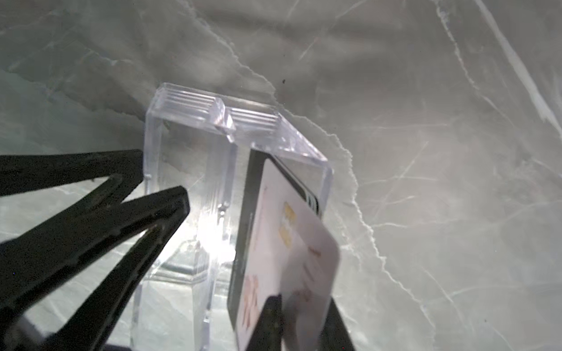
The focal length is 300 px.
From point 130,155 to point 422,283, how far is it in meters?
0.17

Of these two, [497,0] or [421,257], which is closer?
[497,0]

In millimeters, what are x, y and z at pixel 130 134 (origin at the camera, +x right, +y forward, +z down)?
(-77, 160, -21)

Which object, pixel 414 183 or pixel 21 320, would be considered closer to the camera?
pixel 21 320

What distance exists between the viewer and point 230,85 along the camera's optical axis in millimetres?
148

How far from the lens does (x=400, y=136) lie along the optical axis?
0.495 feet

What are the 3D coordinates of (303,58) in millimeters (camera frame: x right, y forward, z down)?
(11, 141, -54)

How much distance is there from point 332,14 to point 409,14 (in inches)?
1.42

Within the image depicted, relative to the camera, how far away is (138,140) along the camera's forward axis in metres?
0.16

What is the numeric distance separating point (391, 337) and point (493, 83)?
0.488ft

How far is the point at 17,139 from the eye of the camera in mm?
165

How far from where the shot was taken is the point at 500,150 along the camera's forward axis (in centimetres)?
15.0

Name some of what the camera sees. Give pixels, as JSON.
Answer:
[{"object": "clear acrylic box", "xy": [193, 112]}, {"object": "white credit card", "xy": [294, 252]}, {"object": "dark credit card", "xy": [248, 215]}]

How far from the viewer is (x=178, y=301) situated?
7.60 inches

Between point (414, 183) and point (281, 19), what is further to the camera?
point (414, 183)

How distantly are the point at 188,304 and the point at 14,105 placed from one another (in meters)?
0.14

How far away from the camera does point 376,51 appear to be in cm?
13.8

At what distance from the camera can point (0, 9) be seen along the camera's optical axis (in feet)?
0.47
